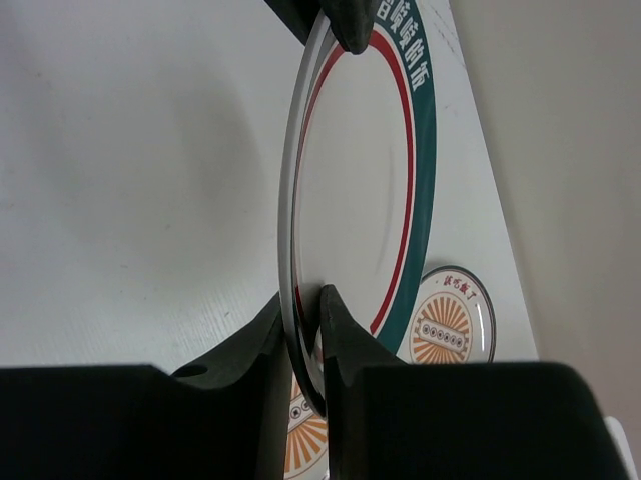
The camera's distance to pixel (219, 23) is greater than its distance to pixel (95, 192) by 57 mm.
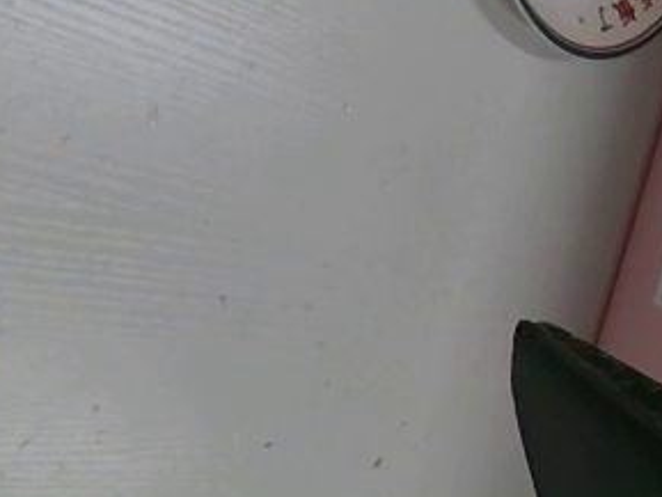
The camera's distance to pixel (418, 1) is greater than its distance to pixel (168, 170) by 58 mm.
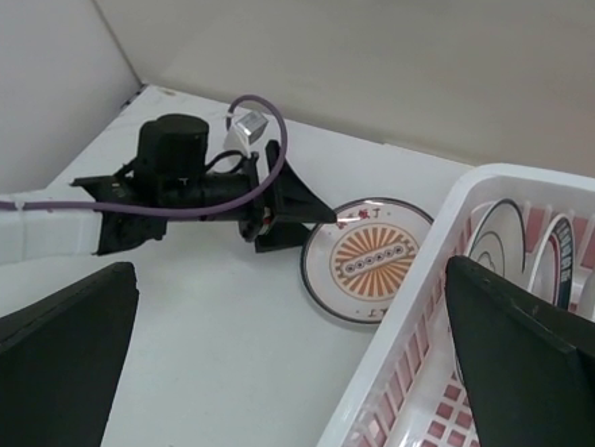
The camera's distance to pixel (478, 79) is greater than its distance to pixel (127, 295) by 465 mm.
